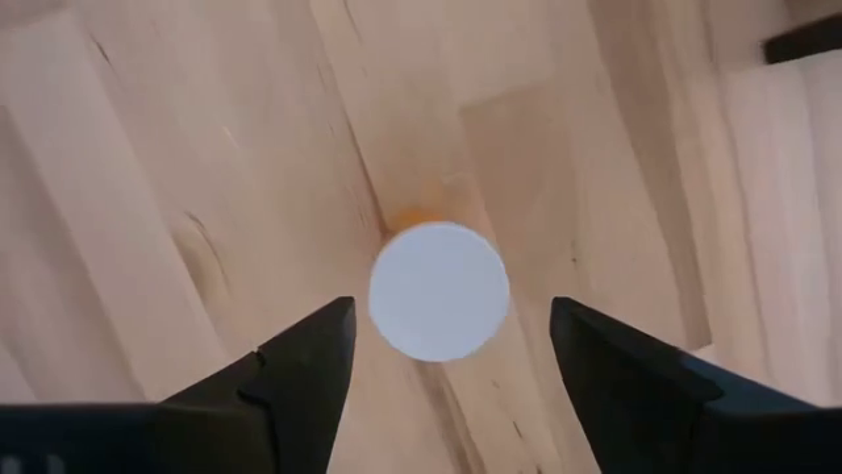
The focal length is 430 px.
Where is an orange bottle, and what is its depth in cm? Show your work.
Position in the image: (438, 290)
Opposite edges: (439, 221), (439, 361)
Apparent size = 361 - 221 = 140 px
Actual size ≈ 4.6 cm
Depth = focal length · actual size / apparent size = 430 · 4.6 / 140 = 14.1 cm
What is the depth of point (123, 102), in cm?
17.8
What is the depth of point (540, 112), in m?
0.191
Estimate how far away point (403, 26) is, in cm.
18.0
